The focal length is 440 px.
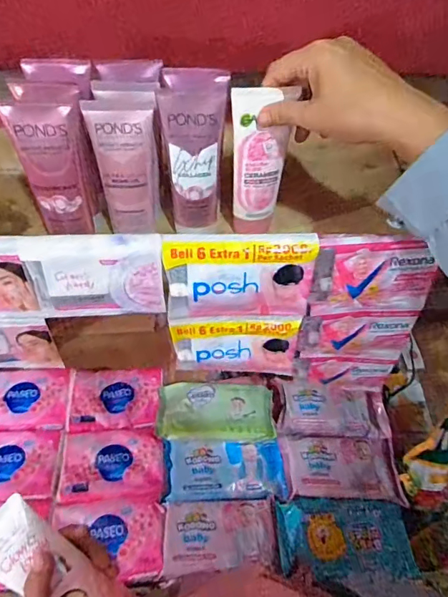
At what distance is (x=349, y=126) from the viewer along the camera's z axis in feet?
1.062

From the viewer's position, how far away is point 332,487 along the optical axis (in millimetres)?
649

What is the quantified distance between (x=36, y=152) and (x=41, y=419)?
506 millimetres

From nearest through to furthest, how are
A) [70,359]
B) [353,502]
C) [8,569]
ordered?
[8,569]
[353,502]
[70,359]

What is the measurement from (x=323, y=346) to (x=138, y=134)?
0.277m

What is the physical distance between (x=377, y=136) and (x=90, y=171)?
0.263 meters

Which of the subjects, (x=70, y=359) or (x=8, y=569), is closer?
(x=8, y=569)

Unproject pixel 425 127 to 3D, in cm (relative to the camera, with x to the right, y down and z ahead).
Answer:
(13.7, -11.6, 29.8)

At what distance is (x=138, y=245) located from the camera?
365 millimetres

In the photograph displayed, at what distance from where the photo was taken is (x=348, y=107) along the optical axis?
31.9 centimetres

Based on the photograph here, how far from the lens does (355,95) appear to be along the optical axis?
0.314 metres

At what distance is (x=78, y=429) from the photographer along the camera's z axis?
0.722 meters

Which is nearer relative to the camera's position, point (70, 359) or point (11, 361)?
point (11, 361)

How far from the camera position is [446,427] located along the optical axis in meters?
0.585

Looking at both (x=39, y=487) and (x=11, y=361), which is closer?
(x=11, y=361)

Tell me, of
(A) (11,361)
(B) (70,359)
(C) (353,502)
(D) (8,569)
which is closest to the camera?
(D) (8,569)

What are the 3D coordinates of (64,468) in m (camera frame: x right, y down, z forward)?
(-0.248, 0.265, 0.685)

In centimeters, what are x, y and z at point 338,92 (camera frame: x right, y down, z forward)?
(8.3, -14.9, 31.8)

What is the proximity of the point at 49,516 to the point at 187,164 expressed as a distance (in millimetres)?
545

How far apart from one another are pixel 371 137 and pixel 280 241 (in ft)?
0.342

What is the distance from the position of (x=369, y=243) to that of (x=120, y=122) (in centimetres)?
23.6

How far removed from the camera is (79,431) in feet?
2.363

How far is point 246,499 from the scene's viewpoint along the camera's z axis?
64.0 cm
